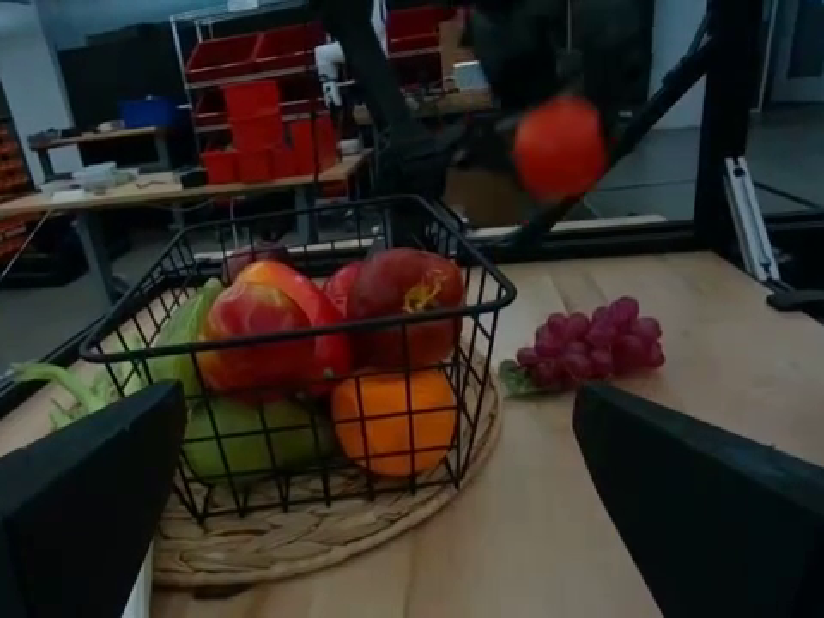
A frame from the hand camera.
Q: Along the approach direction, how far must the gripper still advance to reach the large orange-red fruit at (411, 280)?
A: 22.0 cm
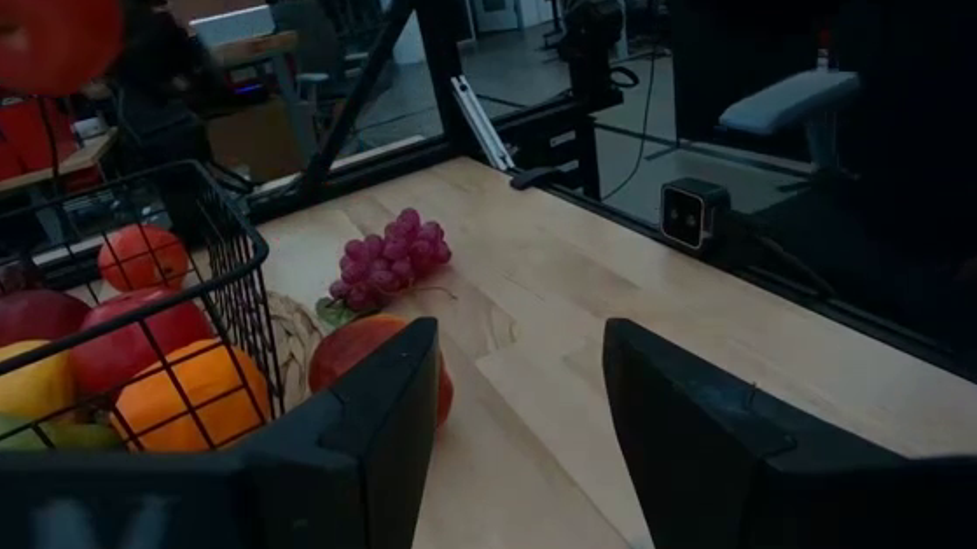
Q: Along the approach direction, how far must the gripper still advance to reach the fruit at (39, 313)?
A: 26.1 cm
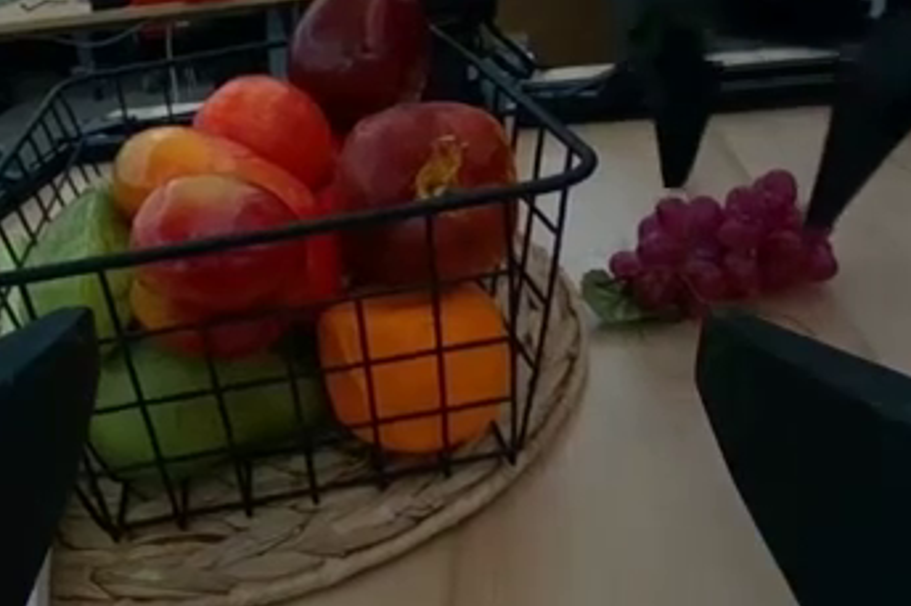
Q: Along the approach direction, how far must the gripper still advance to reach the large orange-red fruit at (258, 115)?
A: 27.2 cm
